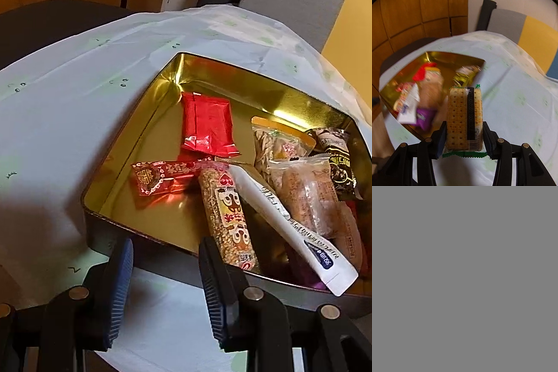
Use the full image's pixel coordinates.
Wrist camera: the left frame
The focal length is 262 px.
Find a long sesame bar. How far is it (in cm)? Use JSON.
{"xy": [224, 216], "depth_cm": 19.0}
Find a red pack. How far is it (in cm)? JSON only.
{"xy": [207, 128], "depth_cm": 27.9}
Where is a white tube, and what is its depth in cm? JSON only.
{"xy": [294, 229], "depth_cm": 17.8}
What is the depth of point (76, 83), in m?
0.325
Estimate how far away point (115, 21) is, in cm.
50.7
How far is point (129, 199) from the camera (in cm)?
22.4
